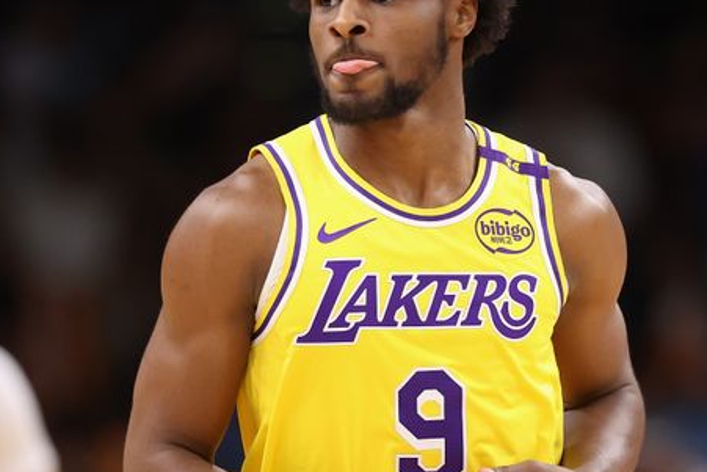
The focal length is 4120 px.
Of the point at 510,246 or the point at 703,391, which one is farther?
the point at 703,391

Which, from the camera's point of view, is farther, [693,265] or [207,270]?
[693,265]

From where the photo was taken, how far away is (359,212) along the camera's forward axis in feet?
27.2

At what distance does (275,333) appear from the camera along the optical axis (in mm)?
8139

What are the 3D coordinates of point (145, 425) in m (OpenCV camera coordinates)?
(-0.41, 0.38, 8.19)

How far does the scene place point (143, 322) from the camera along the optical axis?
2133 centimetres

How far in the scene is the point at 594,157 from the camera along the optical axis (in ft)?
70.8

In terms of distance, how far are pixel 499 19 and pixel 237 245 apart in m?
0.98

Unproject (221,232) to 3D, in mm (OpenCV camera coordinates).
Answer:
(-258, -6, 8075)

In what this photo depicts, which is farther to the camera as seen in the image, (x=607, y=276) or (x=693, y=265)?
(x=693, y=265)

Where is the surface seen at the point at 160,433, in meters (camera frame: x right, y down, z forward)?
(-0.38, 0.39, 8.17)

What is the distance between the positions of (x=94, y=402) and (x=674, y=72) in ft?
13.6

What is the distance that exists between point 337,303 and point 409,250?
0.23 metres

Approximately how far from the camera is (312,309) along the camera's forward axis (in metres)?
8.09

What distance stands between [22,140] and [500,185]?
41.0ft

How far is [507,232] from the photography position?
27.9 feet

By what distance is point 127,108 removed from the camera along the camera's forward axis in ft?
70.1

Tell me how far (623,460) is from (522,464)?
83 cm

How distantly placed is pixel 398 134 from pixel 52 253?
1267 centimetres

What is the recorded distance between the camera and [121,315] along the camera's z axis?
69.9 ft

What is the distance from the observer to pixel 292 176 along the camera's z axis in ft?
27.4
